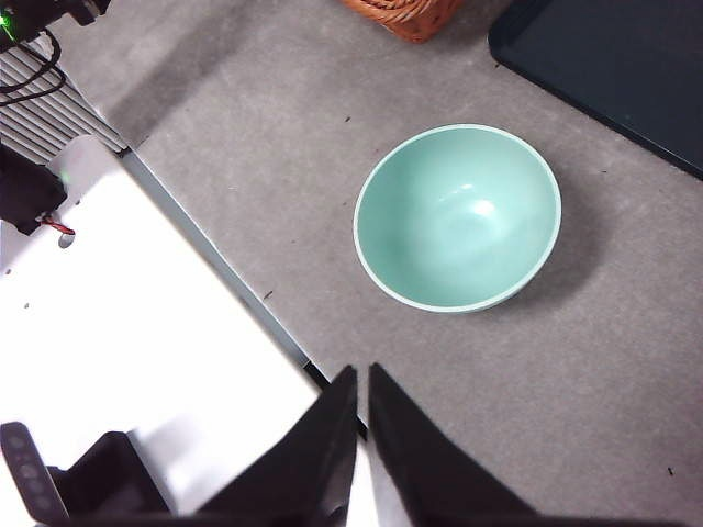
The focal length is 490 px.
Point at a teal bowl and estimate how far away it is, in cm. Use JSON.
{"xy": [458, 216], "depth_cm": 34.4}
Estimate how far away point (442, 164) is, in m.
0.33
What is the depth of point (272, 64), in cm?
45.7
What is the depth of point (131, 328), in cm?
40.7
